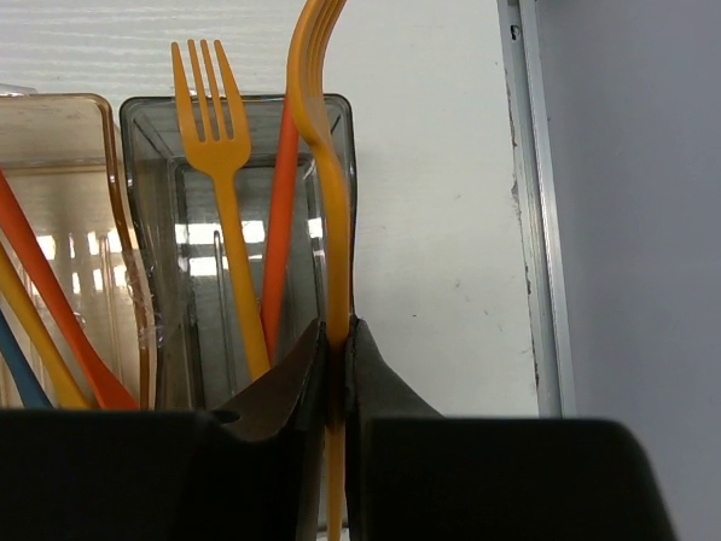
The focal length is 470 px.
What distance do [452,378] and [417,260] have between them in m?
0.07

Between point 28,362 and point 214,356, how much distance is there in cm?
7.4

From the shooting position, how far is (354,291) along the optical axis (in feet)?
0.79

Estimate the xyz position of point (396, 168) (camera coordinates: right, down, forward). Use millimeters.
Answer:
(19, -53, 247)

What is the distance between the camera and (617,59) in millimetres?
256

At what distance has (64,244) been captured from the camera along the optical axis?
0.691 ft

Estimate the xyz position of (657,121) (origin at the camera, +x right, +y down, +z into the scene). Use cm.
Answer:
(14.9, -7.5, 23.6)

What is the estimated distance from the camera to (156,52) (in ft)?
0.73

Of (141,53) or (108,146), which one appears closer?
(108,146)

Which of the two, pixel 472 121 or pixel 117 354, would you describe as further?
pixel 472 121

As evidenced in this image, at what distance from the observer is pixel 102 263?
0.21 metres

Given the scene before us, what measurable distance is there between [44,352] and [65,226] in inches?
2.44

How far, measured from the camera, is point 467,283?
254 mm

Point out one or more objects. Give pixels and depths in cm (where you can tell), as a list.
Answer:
- orange-tinted bin (57, 199): 21.0 cm
- red utensil (283, 224): 18.0 cm
- smoky grey bin (196, 285): 22.3 cm
- orange fork (220, 140): 16.3 cm
- orange utensil (308, 103)

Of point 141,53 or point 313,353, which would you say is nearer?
point 313,353

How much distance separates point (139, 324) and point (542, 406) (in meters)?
0.22

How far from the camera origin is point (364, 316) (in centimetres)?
24.1

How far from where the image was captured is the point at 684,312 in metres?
0.23
